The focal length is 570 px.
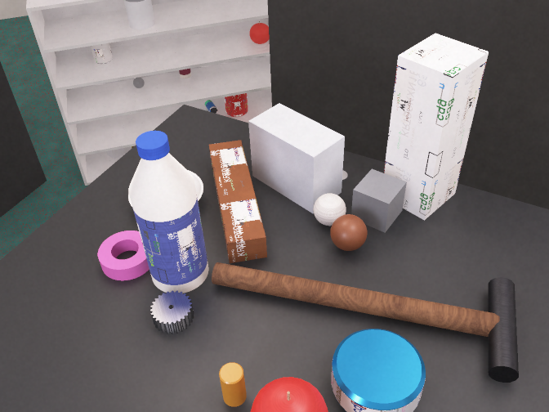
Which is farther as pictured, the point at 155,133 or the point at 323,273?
the point at 323,273

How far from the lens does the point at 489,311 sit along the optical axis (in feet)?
1.936

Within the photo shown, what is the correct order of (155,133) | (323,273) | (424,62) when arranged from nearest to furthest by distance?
(155,133) < (424,62) < (323,273)

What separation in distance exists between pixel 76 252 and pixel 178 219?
19.5 cm

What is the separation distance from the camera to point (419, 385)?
0.513 m

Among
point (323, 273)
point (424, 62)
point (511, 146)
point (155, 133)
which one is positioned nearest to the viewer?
point (155, 133)

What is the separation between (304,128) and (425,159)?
5.93 inches

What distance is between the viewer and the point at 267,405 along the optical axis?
18.79 inches

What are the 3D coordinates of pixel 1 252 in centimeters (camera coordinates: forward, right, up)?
(198.7, -95.0, -16.0)

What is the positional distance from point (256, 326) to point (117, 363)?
0.477 feet

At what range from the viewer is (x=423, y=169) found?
67.2 cm

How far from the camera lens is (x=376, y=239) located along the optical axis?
69.5 centimetres

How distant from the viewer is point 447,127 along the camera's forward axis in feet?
2.064

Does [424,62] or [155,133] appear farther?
[424,62]

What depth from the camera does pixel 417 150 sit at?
664 mm

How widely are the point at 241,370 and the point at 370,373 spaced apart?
0.384 feet

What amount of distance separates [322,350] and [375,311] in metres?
0.069

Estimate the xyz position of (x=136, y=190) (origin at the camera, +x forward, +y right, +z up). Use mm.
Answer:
(559, -135, 16)

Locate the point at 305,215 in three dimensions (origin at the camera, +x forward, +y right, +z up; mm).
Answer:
(729, 39, -12)

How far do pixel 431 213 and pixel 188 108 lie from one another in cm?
42.5

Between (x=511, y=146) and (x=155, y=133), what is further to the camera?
(x=511, y=146)

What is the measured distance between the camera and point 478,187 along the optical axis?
1122 millimetres

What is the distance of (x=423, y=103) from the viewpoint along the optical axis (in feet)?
2.045
